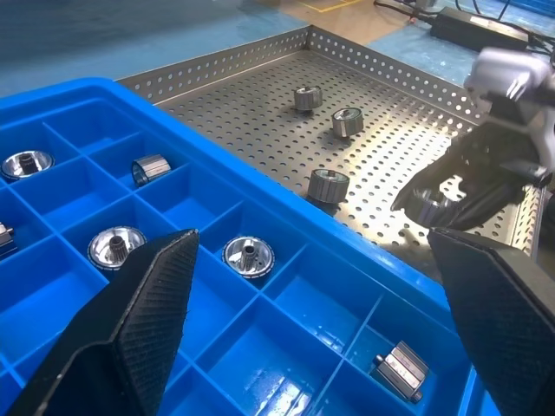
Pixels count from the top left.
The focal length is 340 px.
How much deeper does point 316,201 sit in the image than point 315,370? Answer in a sentence.
Compared with point 315,370, point 316,201 is farther from the lens by 12.4 centimetres.
Can you tell how far point 241,242 is from the camera? Answer in a sentence.
The camera sees point 241,242 at a depth of 22.9 centimetres.
Which lies at a shorter distance from the camera: point 469,256 or point 61,142? Answer in a sentence.
Between point 469,256 and point 61,142, the one closer to the camera is point 469,256.
does the camera sit more than 18 centimetres from point 494,279
True or false?
false
please estimate depth for point 439,49
Answer in a sentence.
The distance from the camera to point 439,49 is 73.6 centimetres.
If you measured straight from point 494,279 to point 439,49 with a ruler, what would you get? Answer in a sentence.
Going straight from point 494,279 to point 439,49 covers 82.2 centimetres.
